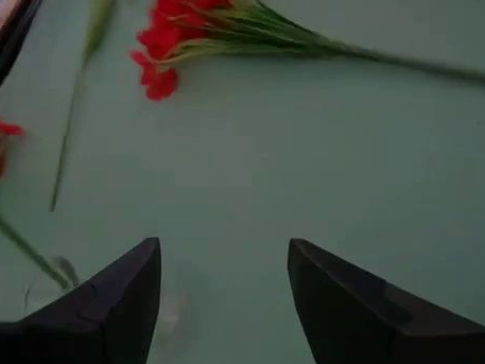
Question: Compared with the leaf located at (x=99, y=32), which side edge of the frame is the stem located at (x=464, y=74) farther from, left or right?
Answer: Left

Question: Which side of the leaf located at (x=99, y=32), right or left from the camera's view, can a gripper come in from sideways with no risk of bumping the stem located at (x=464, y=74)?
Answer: Left

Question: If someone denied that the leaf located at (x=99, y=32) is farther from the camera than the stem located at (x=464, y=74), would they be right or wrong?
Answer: Wrong

